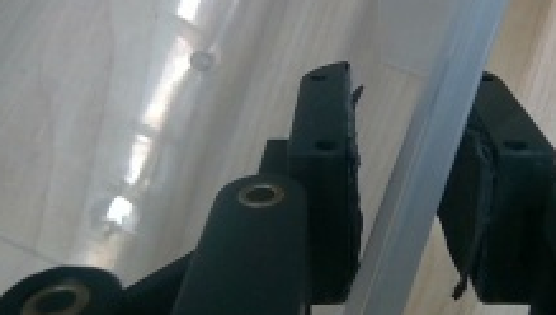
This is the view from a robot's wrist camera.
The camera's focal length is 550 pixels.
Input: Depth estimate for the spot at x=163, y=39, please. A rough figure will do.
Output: 18 centimetres.
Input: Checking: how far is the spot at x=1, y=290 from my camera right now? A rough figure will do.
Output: 18 centimetres.
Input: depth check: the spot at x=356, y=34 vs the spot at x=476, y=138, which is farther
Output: The spot at x=356, y=34.
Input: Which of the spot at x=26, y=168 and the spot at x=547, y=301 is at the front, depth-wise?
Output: The spot at x=547, y=301.
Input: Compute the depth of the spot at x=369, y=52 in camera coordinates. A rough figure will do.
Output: 17 centimetres.
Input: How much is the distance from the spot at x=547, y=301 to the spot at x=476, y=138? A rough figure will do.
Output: 3 centimetres.
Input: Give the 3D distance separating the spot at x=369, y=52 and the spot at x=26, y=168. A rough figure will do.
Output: 11 centimetres.
